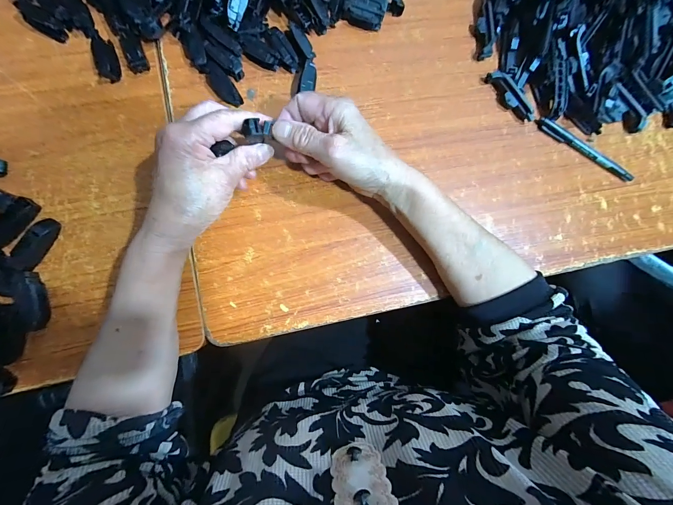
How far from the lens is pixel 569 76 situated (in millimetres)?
363

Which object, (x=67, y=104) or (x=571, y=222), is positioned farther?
(x=571, y=222)

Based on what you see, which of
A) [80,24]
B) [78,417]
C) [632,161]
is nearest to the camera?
[78,417]

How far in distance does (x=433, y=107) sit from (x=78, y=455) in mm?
477

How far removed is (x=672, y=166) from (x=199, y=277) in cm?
60.2

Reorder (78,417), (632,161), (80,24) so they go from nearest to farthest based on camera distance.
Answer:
(78,417) → (80,24) → (632,161)

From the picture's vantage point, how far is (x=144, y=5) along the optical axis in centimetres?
31.6

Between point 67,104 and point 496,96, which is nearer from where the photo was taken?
point 67,104

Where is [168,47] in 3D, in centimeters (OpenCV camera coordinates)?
(-18.5, -22.6, 32.9)

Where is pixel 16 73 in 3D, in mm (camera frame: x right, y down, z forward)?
(-339, -190, 316)

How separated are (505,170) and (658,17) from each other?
0.245 meters

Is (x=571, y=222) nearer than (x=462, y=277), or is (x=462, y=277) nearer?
(x=462, y=277)

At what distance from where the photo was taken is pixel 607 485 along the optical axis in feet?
0.540

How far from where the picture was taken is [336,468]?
0.227m

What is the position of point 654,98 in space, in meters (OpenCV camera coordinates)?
(0.394, -0.192, 0.370)

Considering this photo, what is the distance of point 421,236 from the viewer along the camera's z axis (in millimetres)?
294

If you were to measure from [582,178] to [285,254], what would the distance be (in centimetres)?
37.7

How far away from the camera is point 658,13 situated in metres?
0.346

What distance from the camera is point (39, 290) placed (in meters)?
0.286

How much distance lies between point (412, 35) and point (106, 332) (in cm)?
45.2

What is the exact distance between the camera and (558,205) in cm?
36.5

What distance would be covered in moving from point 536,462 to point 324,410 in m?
0.169

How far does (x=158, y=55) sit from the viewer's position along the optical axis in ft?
1.077
